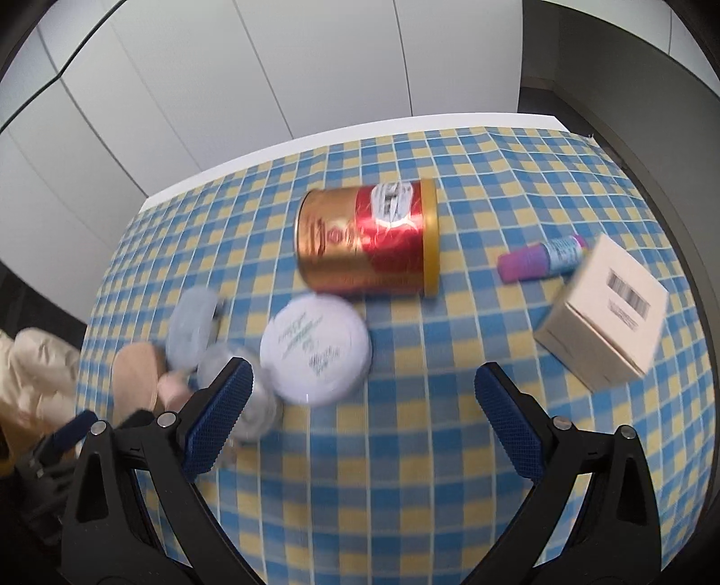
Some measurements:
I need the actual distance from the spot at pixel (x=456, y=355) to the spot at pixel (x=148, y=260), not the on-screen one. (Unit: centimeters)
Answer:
28.7 centimeters.
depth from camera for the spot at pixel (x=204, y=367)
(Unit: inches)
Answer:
5.5 inches.
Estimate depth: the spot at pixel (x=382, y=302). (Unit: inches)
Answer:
6.0 inches.
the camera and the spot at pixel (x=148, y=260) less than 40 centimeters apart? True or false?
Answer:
True.
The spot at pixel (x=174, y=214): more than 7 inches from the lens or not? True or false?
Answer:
True.
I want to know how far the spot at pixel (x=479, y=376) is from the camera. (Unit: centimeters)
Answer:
10.3 centimeters.
